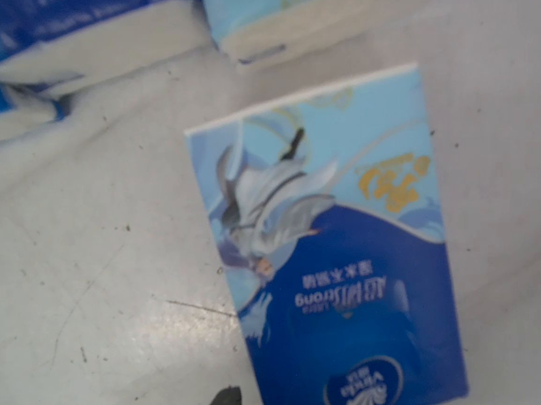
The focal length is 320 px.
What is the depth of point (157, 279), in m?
0.104
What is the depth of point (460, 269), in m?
0.098
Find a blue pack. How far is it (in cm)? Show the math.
Pixel: (326, 245)
Edges: (226, 280), (444, 229)
Size in pixels = sqrt((444 - 226)^2 + (280 - 229)^2) = 224 px
True size ≈ 4.8 cm
Depth = focal length * true size / size in pixels = 320 * 4.8 / 224 = 6.9 cm
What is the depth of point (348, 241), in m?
0.067
